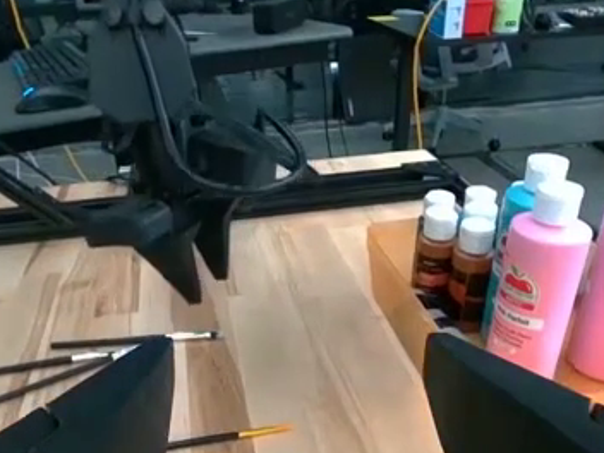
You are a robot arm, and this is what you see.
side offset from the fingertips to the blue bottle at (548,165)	right: 0.19 metres
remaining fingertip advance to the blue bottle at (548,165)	0.29 metres
